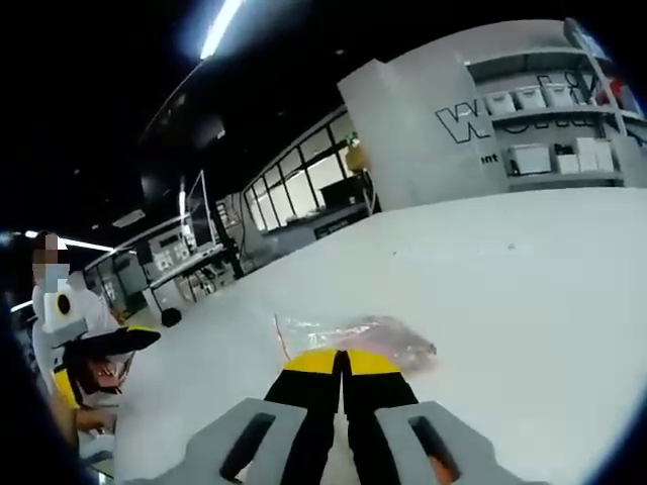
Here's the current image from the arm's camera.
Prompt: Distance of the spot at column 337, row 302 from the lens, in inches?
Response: Estimated at 12.4 in.

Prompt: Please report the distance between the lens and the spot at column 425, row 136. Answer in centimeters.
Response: Approximately 215.3 cm.

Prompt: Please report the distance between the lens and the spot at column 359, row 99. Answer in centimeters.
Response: 230.5 cm.

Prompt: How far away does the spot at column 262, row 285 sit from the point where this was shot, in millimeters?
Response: 533 mm or so.

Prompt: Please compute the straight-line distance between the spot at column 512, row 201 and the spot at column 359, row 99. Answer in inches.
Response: Looks like 101.8 in.

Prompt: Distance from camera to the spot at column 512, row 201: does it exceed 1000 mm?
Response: no

